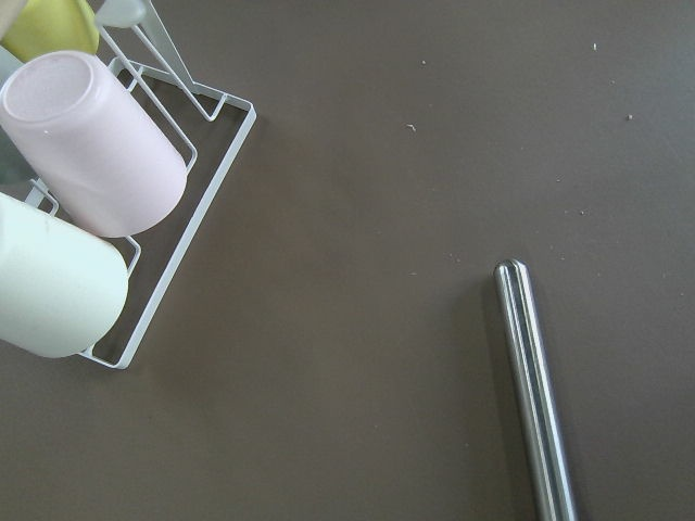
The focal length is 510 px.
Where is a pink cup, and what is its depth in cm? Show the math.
Location: (88, 138)
Endpoints: (43, 180), (139, 106)
Span in pixels = √((139 - 43)² + (180 - 106)²) = 121 px
True span ≈ 6.2 cm
Distance = focal length × true span / span in pixels = 510 × 6.2 / 121 = 26.1 cm
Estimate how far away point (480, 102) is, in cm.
41.8
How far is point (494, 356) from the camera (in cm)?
35.9
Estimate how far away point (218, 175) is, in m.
0.397
